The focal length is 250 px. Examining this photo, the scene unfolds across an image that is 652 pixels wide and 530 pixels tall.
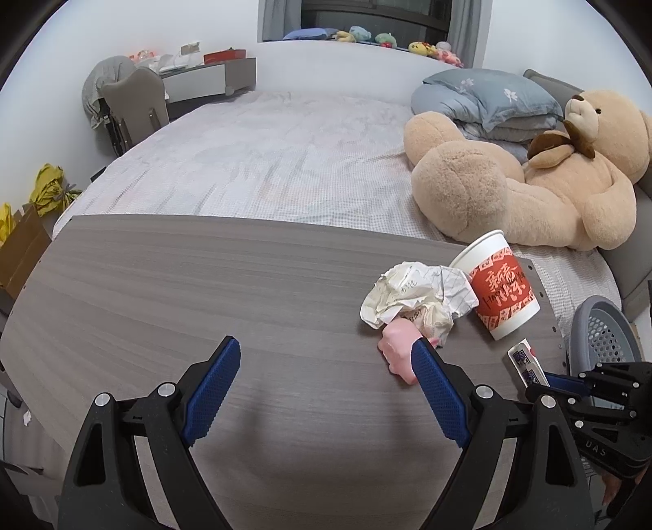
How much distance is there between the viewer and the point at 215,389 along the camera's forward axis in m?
0.08

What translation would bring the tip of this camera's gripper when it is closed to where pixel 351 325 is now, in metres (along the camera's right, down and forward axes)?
(0.020, 0.007, 0.066)

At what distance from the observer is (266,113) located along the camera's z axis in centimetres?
89.6

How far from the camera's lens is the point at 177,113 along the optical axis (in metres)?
1.08

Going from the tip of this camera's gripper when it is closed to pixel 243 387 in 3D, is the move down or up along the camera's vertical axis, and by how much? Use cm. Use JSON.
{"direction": "down", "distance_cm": 4.6}

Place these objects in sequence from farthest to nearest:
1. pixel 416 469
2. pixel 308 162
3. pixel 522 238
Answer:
pixel 308 162 > pixel 522 238 > pixel 416 469

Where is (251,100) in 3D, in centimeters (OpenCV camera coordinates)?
(-41.8, -95.9, 109.6)

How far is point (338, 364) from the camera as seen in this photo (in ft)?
0.57

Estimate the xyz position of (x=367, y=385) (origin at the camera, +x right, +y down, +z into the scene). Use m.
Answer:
(0.029, 0.080, 0.165)

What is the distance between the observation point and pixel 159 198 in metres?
0.46

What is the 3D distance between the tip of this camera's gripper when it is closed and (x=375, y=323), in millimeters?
58

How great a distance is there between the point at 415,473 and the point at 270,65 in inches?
73.95

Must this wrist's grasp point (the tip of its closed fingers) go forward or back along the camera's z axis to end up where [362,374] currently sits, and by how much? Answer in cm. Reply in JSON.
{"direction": "forward", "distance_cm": 4.0}

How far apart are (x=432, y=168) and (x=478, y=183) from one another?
0.250 ft

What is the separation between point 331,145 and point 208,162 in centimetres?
35.9

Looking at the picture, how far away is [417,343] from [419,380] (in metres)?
0.02

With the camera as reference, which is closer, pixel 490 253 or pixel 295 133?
pixel 490 253

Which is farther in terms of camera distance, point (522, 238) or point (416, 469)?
point (522, 238)

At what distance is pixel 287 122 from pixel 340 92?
802 mm

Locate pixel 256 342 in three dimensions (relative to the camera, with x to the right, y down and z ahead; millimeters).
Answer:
(-54, 53, 181)

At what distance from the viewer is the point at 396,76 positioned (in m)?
1.15

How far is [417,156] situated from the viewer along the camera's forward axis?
552mm

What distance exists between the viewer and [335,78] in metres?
1.22

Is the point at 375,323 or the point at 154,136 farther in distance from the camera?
the point at 154,136

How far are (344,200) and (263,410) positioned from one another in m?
0.41

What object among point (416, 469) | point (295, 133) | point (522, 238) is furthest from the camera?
point (295, 133)

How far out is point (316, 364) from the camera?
17.4 cm
